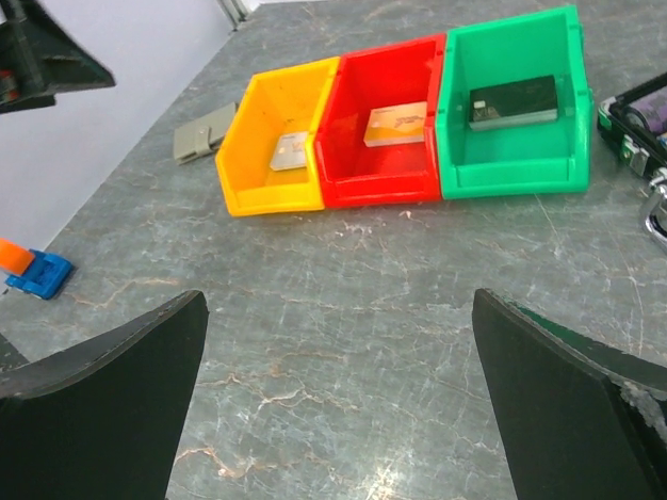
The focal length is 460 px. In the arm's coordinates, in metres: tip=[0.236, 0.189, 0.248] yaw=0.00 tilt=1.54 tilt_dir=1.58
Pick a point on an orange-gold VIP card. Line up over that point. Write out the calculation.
Orange-gold VIP card: at (396, 121)
Where the gripper would land: (463, 459)
Gap right in the image ≈ -0.015 m
Gap up in the image ≈ 0.357 m
Image right, in the arm's axes = (cos(yaw), sin(yaw)) = (cos(0.00), sin(0.00)) = (1.000, 0.000)
Image up, in the arm's axes = (-sin(yaw), cos(yaw)) = (0.000, 1.000)
Move = gap right × image right + gap up × image up = -0.015 × (1.000, 0.000) + 0.357 × (0.000, 1.000) = (-0.015, 0.357) m
Goal = tip + move = (0.236, 0.189) + (-0.015, 0.357) = (0.221, 0.546) m
Distance to move = √((-0.015)² + 0.357²) = 0.357 m
Lined up before the move (within 0.02 m)? 0.357 ≥ 0.02, so no
